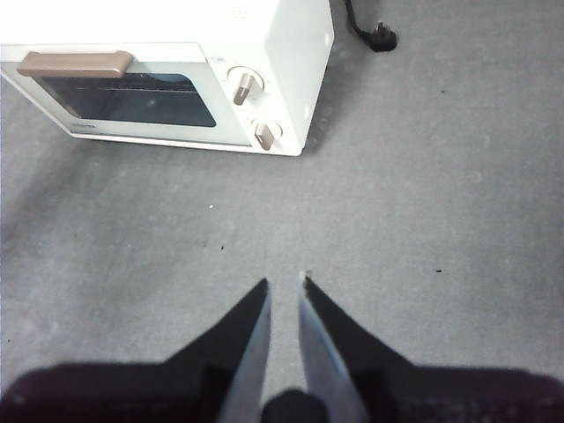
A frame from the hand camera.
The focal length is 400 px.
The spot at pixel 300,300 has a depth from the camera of 120 mm.
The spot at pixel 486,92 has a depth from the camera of 502 mm.
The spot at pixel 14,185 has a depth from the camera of 614 mm.
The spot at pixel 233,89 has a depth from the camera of 400 mm.
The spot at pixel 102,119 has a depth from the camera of 539 mm.
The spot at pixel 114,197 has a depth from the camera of 560 mm.
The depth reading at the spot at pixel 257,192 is 511 mm.
